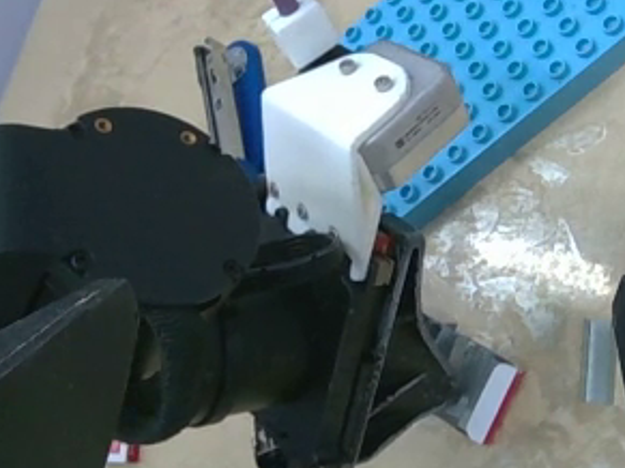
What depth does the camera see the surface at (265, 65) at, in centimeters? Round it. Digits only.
56
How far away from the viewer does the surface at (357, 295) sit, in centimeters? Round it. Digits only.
28
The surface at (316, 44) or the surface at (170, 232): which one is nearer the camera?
surface at (170, 232)
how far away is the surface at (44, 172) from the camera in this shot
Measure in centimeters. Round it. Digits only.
19
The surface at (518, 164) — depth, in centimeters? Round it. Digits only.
41
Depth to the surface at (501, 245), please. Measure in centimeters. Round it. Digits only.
41
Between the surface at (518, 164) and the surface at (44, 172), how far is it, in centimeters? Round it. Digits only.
27
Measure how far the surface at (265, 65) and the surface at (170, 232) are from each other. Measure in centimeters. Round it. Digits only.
37
